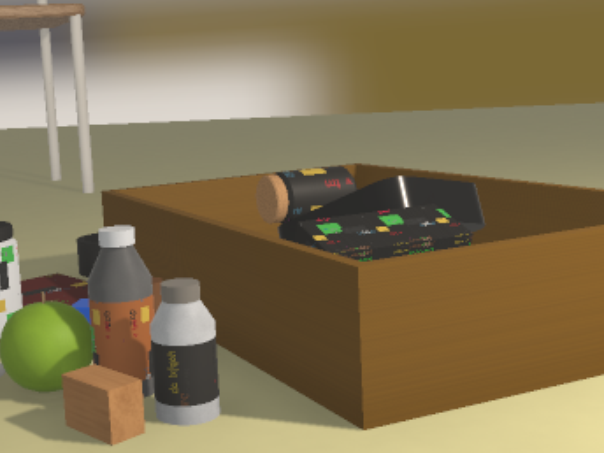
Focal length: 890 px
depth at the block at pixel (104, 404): 63.0 centimeters
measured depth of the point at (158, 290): 82.0 centimeters
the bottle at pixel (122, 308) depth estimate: 70.8 centimeters
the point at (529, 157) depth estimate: 247.7 centimeters
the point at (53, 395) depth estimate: 73.3 centimeters
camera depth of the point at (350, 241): 85.6 centimeters
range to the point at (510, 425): 66.6 centimeters
